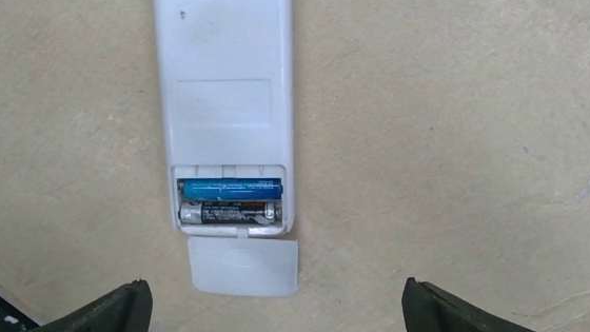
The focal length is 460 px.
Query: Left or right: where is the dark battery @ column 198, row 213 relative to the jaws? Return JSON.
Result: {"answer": "left"}
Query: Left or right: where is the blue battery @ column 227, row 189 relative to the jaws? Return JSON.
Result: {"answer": "left"}
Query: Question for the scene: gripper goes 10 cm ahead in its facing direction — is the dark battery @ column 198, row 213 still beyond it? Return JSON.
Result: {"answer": false}
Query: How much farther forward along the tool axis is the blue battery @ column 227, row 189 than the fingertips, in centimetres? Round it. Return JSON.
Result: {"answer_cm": 6}
